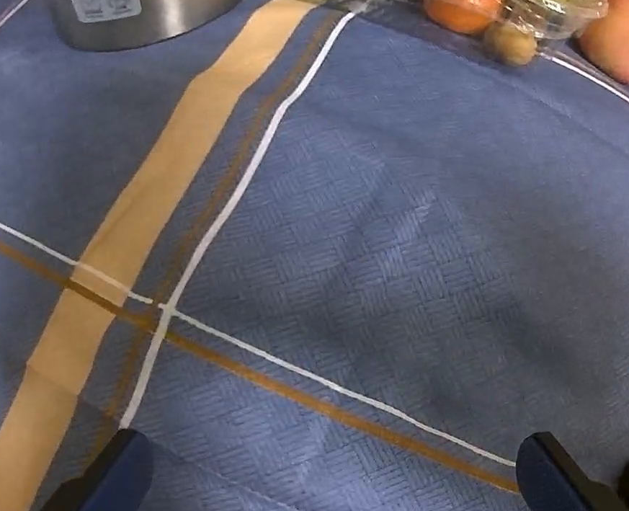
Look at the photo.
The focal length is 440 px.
**Question:** What margin of depth does the spot at pixel (328, 100) have over the spot at pixel (623, 344)? Use a full sentence.
**Answer:** The spot at pixel (328, 100) is farther from the camera than the spot at pixel (623, 344) by 3.9 cm.

**Question:** Estimate the distance from the camera to the spot at pixel (504, 238). Use a full sentence.
**Answer:** The range from the camera to the spot at pixel (504, 238) is 16.1 cm.

**Question:** Could you work out the distance between the spot at pixel (623, 344) and the spot at pixel (243, 372)? Use a full sentence.
**Answer:** Measured point to point, the spot at pixel (623, 344) and the spot at pixel (243, 372) are 14.9 cm apart.

**Question:** how far between the spot at pixel (504, 238) and the spot at pixel (244, 294)
Use a full sentence.
**Answer:** The Euclidean distance from the spot at pixel (504, 238) to the spot at pixel (244, 294) measures 10.0 cm.

**Question:** i need the depth for the spot at pixel (311, 329)
Use a full sentence.
**Answer:** Seen from the camera, the spot at pixel (311, 329) lies at a depth of 14.3 cm.

**Question:** What is the direct line distance between the spot at pixel (311, 329) and the spot at pixel (582, 220)? Use a full sentence.
**Answer:** The straight-line distance between the spot at pixel (311, 329) and the spot at pixel (582, 220) is 12.7 cm.

**Question:** What is the depth value of the spot at pixel (244, 294)? Use a full sentence.
**Answer:** In camera coordinates, the spot at pixel (244, 294) has a depth of 14.7 cm.

**Question:** With the spot at pixel (243, 372) as zero, what's the depth of the spot at pixel (582, 220)? Use a full sentence.
**Answer:** The depth gap between the spot at pixel (243, 372) and the farther spot at pixel (582, 220) is 3.2 cm.

